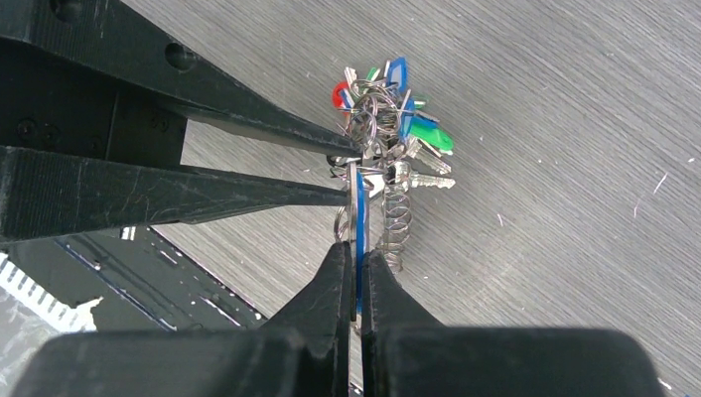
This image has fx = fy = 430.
1. Estimate how far the spot at pixel <360, 245> lies from the spot at pixel <304, 306> in the physical scene. Reply in plain English.
It's about 0.049 m.
2. Calculate the distance from the spot at pixel <226, 113> to the spot at pixel <54, 233>. Reply in plain English.
I'd say 0.060 m.
3. how far away is the spot at pixel <54, 233> from the camera in this shot
Reply in plain English.
Maybe 0.109 m.
4. How far is the spot at pixel <377, 48> from the spot at pixel <474, 267>? Reply in plain English.
Somewhere around 0.178 m.
